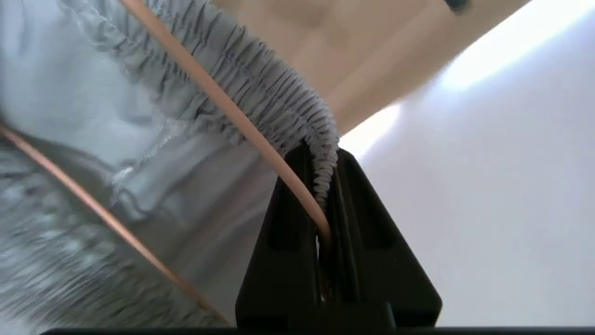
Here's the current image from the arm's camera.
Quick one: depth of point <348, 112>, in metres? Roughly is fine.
Estimated at 1.03 m.
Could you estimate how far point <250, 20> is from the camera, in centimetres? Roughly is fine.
It's about 69 cm away.
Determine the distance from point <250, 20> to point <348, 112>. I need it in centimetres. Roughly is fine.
~46 cm
